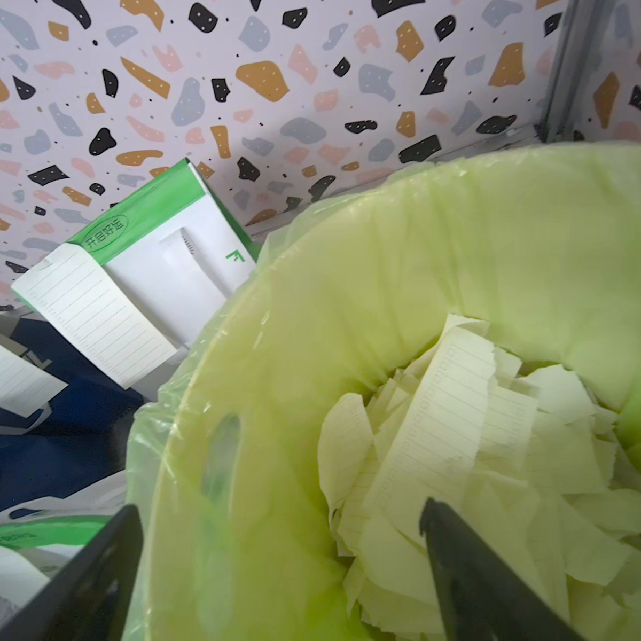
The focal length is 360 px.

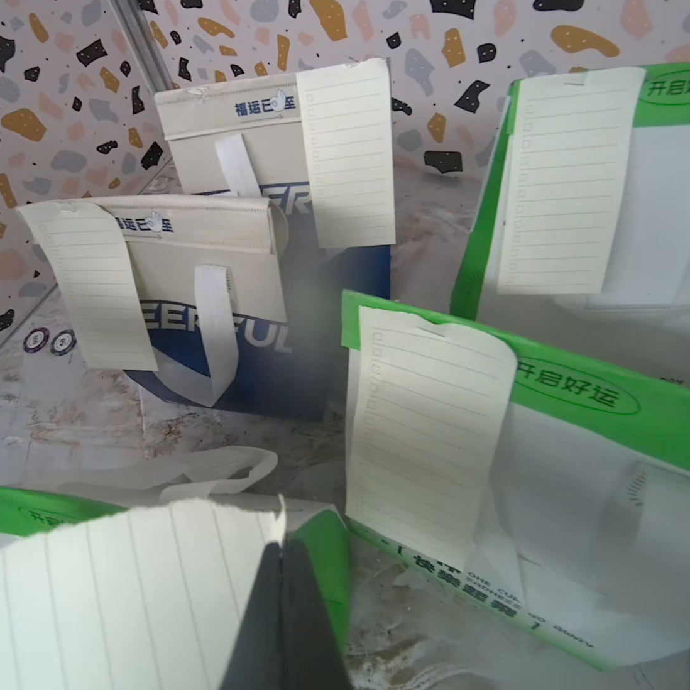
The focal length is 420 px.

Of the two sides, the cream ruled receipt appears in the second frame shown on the right.
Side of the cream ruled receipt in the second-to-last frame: left.
